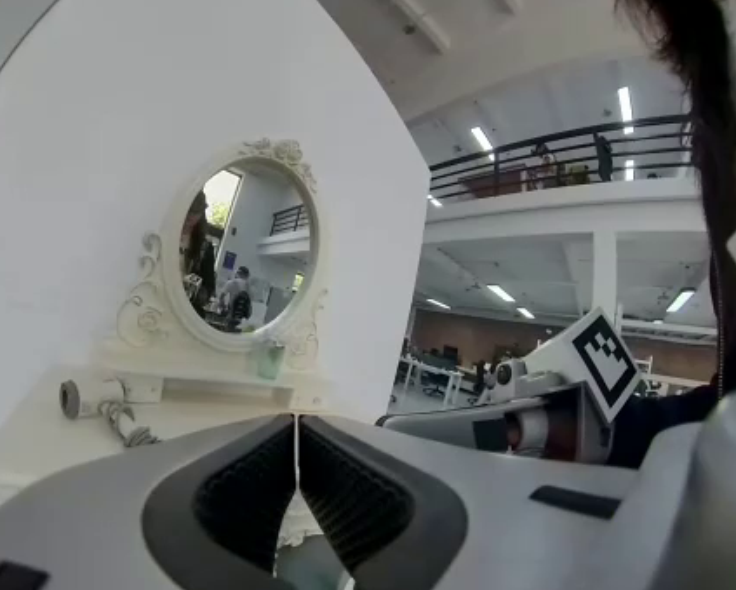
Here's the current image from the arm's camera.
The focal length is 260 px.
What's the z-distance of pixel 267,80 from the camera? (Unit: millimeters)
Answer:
Approximately 675 millimeters
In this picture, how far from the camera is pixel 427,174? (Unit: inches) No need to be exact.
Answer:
Approximately 54 inches
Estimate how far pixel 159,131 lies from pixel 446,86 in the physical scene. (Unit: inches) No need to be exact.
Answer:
Approximately 182 inches
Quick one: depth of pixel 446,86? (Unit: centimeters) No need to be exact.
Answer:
Approximately 356 centimeters
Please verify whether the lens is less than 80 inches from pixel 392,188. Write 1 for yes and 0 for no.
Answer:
1
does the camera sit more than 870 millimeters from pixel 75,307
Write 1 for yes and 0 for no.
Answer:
0
